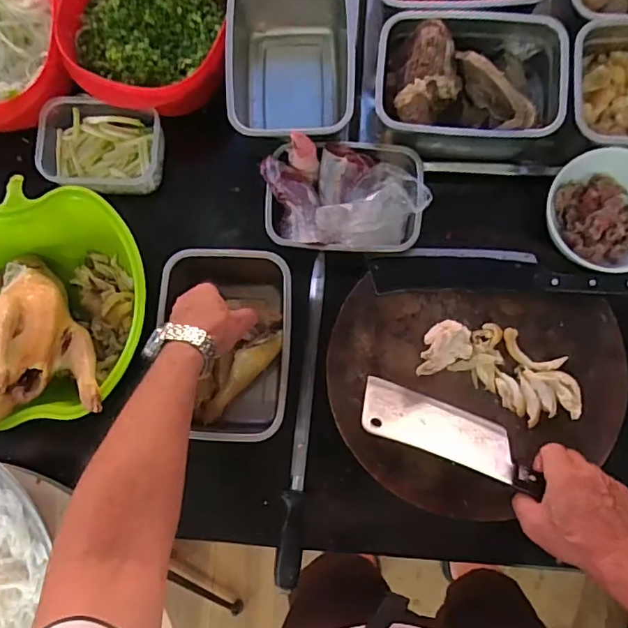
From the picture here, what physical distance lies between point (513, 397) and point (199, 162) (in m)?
0.501

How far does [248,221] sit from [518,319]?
38.6 centimetres

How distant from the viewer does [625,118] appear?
2.049ft

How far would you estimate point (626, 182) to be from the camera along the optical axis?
633mm

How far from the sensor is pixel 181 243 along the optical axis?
0.740 m

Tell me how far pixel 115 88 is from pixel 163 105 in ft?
0.186

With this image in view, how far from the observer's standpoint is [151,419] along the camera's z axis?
0.417 m

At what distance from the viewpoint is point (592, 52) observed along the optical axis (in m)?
0.652

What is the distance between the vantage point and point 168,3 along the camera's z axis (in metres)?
0.661

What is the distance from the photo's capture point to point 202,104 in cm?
67.1

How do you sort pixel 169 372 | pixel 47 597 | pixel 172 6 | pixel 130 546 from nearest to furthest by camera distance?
pixel 47 597 < pixel 130 546 < pixel 169 372 < pixel 172 6

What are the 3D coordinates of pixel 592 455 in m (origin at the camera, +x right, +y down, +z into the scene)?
(0.311, 0.159, 0.574)

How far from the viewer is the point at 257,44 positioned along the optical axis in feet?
2.334

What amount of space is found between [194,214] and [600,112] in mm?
510

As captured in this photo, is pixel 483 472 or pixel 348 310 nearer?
pixel 483 472

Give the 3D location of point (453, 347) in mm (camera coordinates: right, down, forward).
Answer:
(157, 39, 590)

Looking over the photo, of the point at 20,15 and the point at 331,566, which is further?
the point at 331,566

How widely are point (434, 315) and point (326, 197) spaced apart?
0.636ft

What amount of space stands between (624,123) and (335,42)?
362mm

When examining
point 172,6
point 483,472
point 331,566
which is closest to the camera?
point 483,472

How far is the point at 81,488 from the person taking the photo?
0.364 metres

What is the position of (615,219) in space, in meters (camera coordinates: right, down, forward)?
(0.344, -0.105, 0.617)
